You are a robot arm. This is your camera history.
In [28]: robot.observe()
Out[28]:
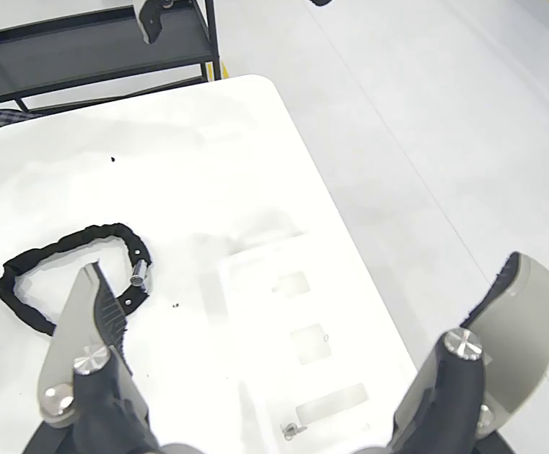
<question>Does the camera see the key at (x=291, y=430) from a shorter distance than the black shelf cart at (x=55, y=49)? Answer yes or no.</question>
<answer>yes</answer>
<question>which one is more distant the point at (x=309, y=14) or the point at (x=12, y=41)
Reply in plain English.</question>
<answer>The point at (x=309, y=14) is the farther one.</answer>
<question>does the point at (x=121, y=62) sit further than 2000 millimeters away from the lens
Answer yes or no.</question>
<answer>no</answer>
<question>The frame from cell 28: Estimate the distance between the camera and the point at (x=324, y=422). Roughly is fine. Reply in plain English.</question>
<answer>It's roughly 429 millimeters from the lens.</answer>
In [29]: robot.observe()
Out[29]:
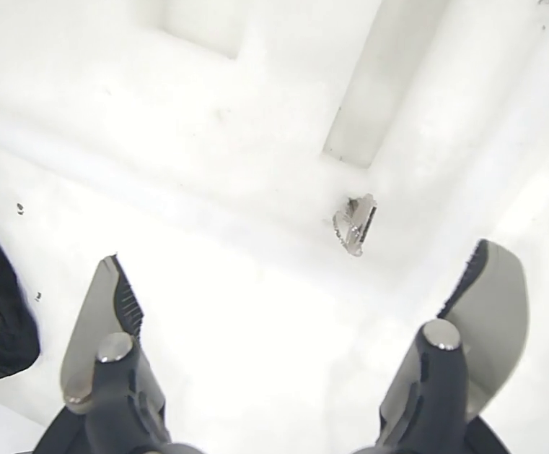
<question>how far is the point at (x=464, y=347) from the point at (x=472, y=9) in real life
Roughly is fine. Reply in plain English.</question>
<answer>Roughly 119 millimeters in a straight line.</answer>
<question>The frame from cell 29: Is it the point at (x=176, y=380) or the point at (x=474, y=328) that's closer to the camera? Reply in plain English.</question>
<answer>That's the point at (x=474, y=328).</answer>
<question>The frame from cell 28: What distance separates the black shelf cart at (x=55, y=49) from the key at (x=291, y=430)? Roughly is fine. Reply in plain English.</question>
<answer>Straight line: 1318 millimeters.</answer>
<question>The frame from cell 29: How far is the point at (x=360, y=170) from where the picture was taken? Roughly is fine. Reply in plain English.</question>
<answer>Around 154 millimeters.</answer>
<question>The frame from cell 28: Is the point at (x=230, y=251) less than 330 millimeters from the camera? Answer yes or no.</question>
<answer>no</answer>
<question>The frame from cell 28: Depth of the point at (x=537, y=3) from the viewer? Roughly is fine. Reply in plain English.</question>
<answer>Approximately 2173 millimeters.</answer>
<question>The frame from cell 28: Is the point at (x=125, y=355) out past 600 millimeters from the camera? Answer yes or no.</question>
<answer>no</answer>
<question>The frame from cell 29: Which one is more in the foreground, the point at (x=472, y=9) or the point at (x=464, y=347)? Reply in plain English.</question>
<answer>The point at (x=464, y=347), by the look of it.</answer>
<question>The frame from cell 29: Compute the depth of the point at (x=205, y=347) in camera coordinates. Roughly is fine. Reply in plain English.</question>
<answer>Somewhere near 270 millimeters.</answer>
